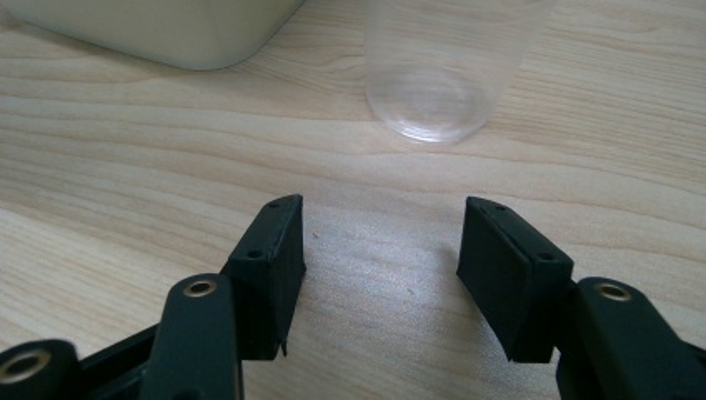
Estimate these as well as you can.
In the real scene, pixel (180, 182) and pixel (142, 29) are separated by 2.6 inches, point to point.
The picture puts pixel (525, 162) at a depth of 5.1 inches.
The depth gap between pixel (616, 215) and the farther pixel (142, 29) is 0.8 inches.
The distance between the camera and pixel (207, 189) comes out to 4.9 inches.
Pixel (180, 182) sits 4.9 inches from the camera.
